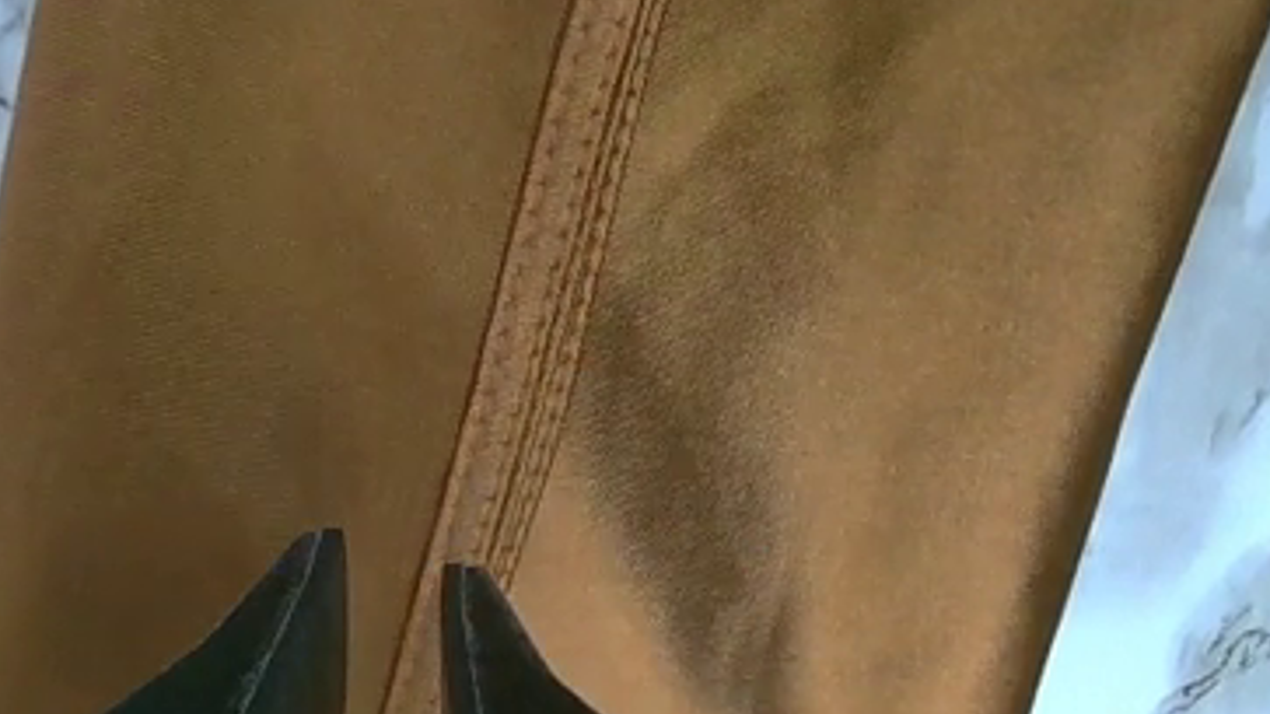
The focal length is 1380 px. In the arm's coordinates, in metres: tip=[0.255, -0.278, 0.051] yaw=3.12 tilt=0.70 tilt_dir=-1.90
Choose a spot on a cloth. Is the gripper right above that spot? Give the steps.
Cloth: pixel (648, 36)
Going straight down, the gripper lands at: (339, 523)
Error right in the picture ≈ 0.042 m
Error up in the picture ≈ 0.061 m
Picture right, in the arm's axes = (cos(yaw), sin(yaw)) = (cos(3.12), sin(3.12)) = (-1.000, 0.022)
Picture up, in the arm's axes = (-sin(yaw), cos(yaw)) = (-0.022, -1.000)
Move = error right × picture right + error up × picture up = 0.042 × (-1.000, 0.022) + 0.061 × (-0.022, -1.000) = (-0.043, -0.060) m
New position = tip + move = (0.255, -0.278) + (-0.043, -0.060) = (0.212, -0.338) m
Distance to move = √((-0.043)² + (-0.060)²) = 0.074 m
Lined up (within 0.02 m)? 0.074 ≥ 0.02, so no
